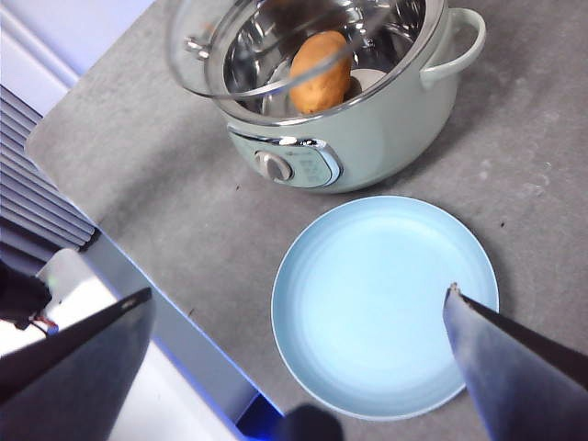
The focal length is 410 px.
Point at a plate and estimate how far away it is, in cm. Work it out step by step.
Pixel: (364, 277)
Edge pixels: (335, 409), (426, 203)
Size in pixels = sqrt((426 - 335)^2 + (409 - 203)^2) = 225 px
Actual size: about 20.0 cm
Depth = focal length * actual size / size in pixels = 410 * 20.0 / 225 = 36.4 cm
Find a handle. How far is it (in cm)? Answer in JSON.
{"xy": [460, 16], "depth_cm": 35.4}
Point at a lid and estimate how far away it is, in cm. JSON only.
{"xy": [231, 50], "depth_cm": 44.8}
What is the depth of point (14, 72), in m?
1.26
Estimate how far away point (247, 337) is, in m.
0.42
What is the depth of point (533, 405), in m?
0.09
